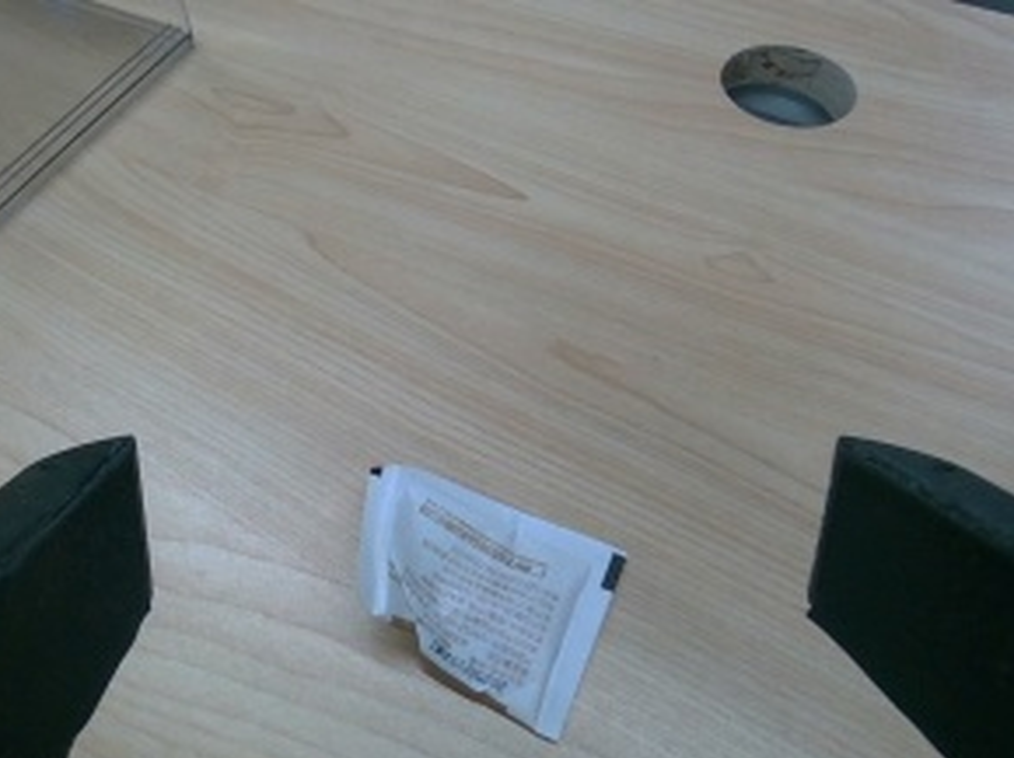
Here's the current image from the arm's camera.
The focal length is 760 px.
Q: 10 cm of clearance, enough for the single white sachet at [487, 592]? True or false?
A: true
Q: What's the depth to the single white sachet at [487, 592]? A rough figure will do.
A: Looks like 18 cm.
